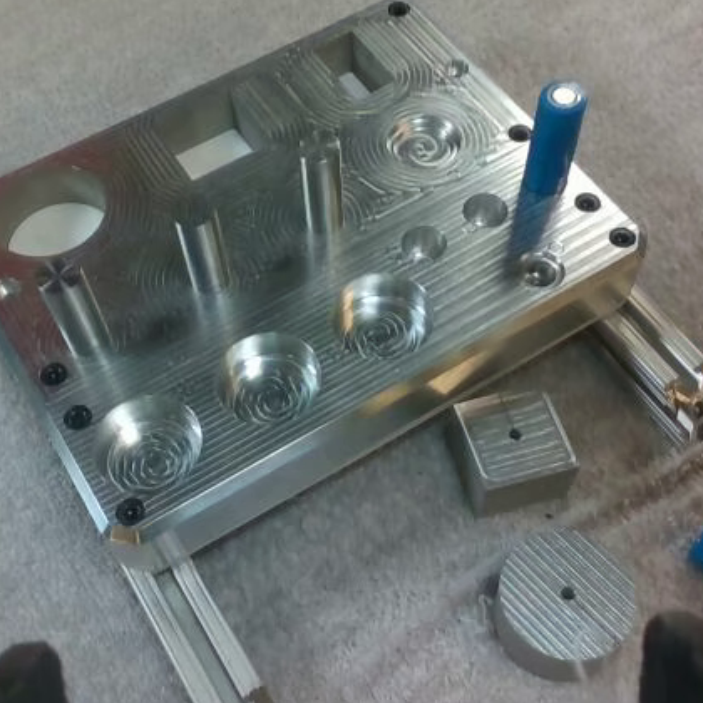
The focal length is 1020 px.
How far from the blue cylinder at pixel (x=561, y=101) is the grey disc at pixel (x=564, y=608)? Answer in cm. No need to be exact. 19
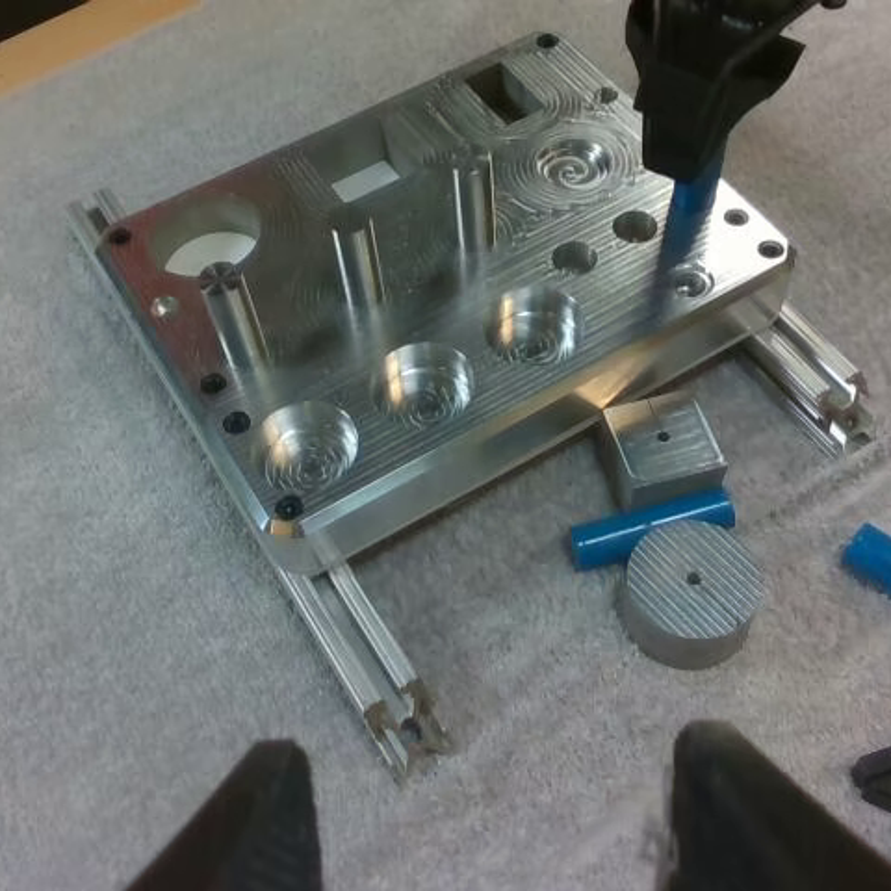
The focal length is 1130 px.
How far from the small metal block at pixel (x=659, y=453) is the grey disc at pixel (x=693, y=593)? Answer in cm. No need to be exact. 6
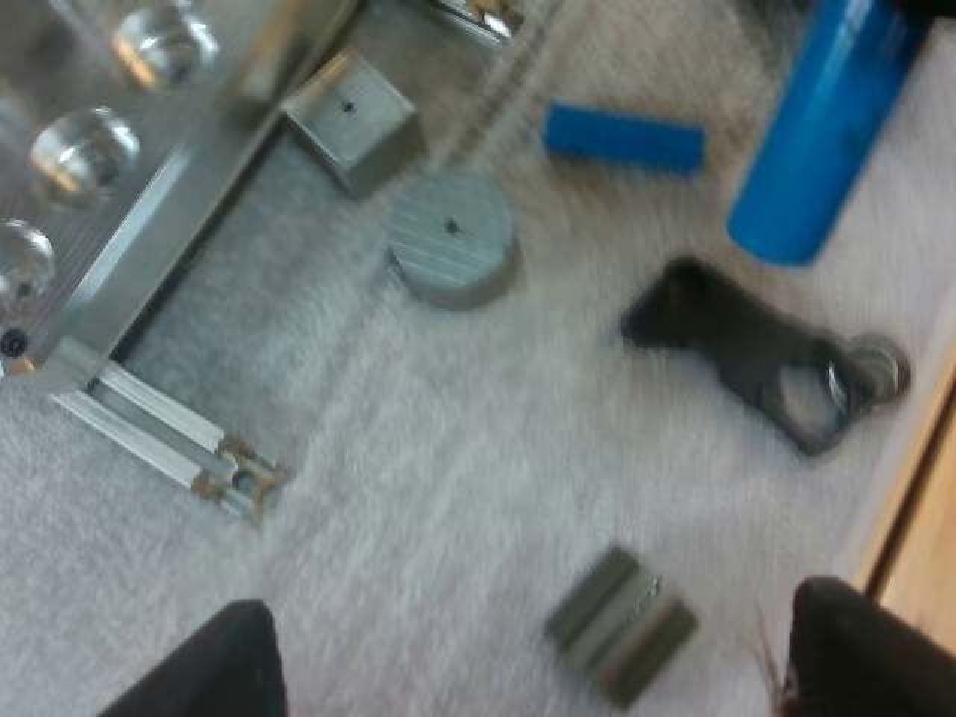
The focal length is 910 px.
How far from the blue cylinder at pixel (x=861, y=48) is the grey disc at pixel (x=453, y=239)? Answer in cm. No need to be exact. 22
